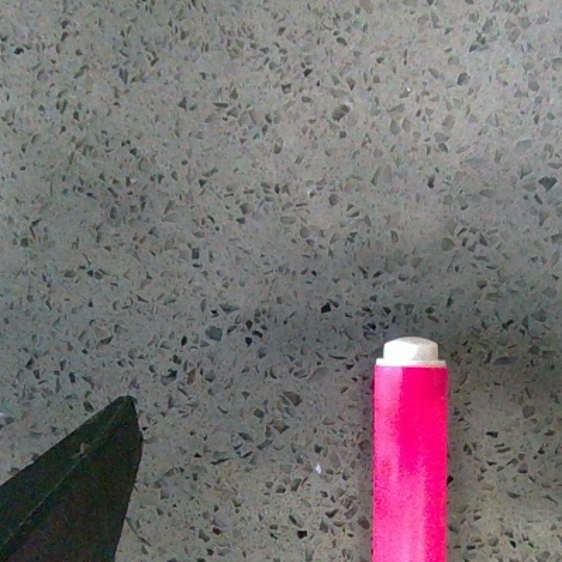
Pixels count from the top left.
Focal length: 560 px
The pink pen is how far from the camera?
11.0 cm
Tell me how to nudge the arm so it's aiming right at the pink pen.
1.1 cm right; 2.0 cm down
